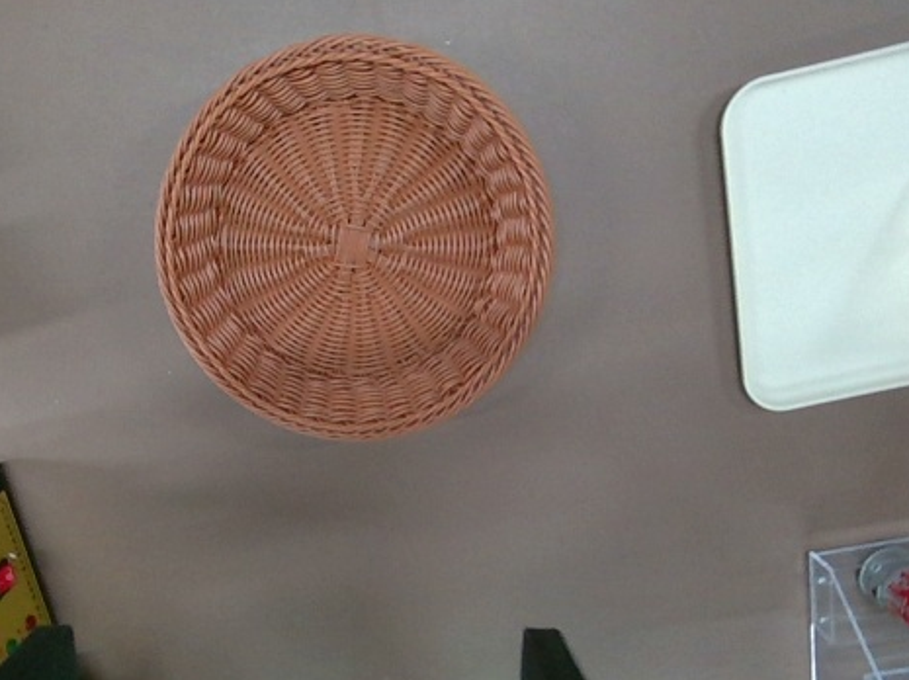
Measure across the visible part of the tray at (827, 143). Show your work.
True size ≈ 26.8 cm
Edges: (848, 56), (877, 391)
Apparent size = sqrt((877 - 848)^2 + (391 - 56)^2) = 336 px
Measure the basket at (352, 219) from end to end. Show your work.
True size ≈ 29.2 cm
Edges: (354, 36), (354, 438)
Apparent size = 438 - 36 = 402 px
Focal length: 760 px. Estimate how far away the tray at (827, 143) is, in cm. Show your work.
Distance = focal length * true size / apparent size = 760 * 26.8 / 336 = 60.6 cm
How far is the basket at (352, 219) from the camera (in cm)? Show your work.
Distance = focal length * true size / apparent size = 760 * 29.2 / 402 = 55.2 cm
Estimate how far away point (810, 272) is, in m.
0.61
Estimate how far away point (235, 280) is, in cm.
60.9
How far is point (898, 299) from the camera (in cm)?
61.1
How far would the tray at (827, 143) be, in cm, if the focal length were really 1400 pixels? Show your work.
Distance = focal length * true size / apparent size = 1400 * 26.8 / 336 = 111.7 cm
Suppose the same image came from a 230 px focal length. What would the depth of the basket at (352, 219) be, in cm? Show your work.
Distance = focal length * true size / apparent size = 230 * 29.2 / 402 = 16.7 cm
